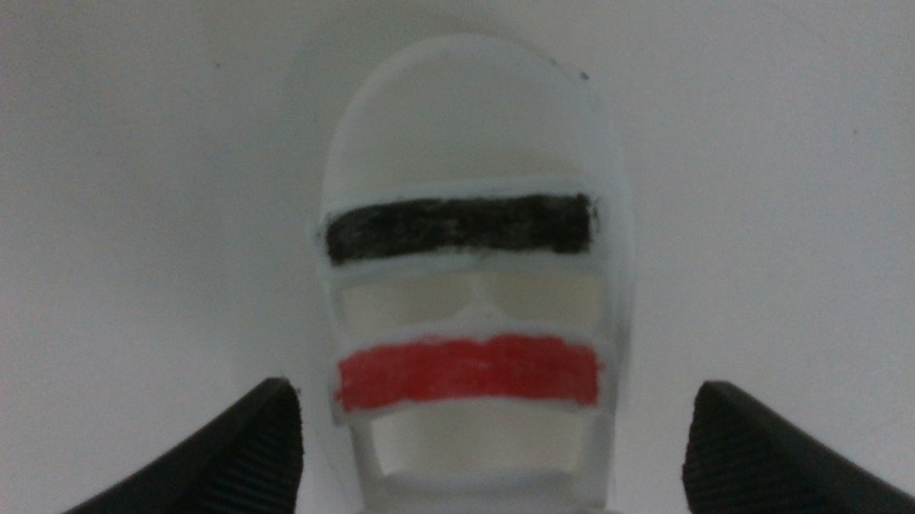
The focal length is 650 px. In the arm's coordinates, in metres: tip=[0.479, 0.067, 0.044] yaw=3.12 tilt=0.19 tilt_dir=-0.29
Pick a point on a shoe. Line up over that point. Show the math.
Shoe: pixel (465, 286)
Going straight down, the gripper lands at: (493, 427)
Error right in the picture ~ -0.008 m
Error up in the picture ~ 0.026 m
Picture right, in the arm's axes = (cos(yaw), sin(yaw)) = (cos(3.12), sin(3.12)) = (-1.000, 0.022)
Picture up, in the arm's axes = (-sin(yaw), cos(yaw)) = (-0.022, -1.000)
Move = error right * picture right + error up * picture up = -0.008 * (-1.000, 0.022) + 0.026 * (-0.022, -1.000) = (0.007, -0.026) m
Goal = tip + move = (0.479, 0.067) + (0.007, -0.026) = (0.486, 0.041) m
Length of the move = sqrt(0.007**2 + (-0.026)**2) = 0.027 m
Lined up before the move (within 0.02 m)? 0.027 >= 0.02, so no
